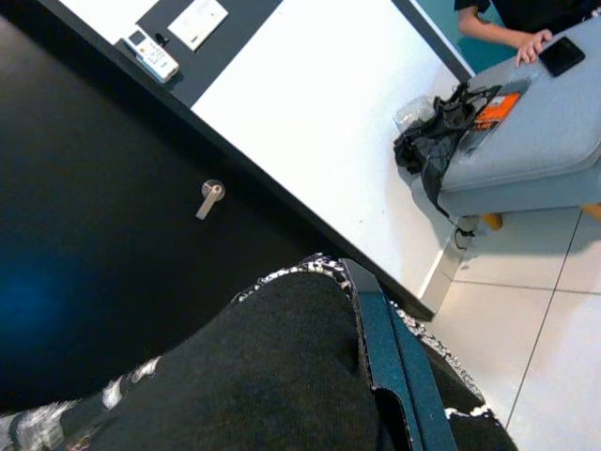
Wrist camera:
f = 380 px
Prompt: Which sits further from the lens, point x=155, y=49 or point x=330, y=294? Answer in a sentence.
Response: Comparing point x=155, y=49 and point x=330, y=294, the more distant object is point x=155, y=49.

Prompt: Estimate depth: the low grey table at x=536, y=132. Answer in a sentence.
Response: The distance between the lens and the low grey table at x=536, y=132 is 35.2 in.

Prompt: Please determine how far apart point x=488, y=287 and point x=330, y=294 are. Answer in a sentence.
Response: A straight line from point x=488, y=287 to point x=330, y=294 would be 47.5 in long.

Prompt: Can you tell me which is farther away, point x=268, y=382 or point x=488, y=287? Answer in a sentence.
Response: Of point x=268, y=382 and point x=488, y=287, the one sitting further away is point x=488, y=287.

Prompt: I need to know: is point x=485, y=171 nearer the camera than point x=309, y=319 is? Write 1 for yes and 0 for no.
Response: 0

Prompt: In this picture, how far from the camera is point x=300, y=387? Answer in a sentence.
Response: Point x=300, y=387 is at a depth of 2.7 in.

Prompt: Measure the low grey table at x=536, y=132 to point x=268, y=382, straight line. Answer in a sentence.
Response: The distance of the low grey table at x=536, y=132 from point x=268, y=382 is about 40.4 in.

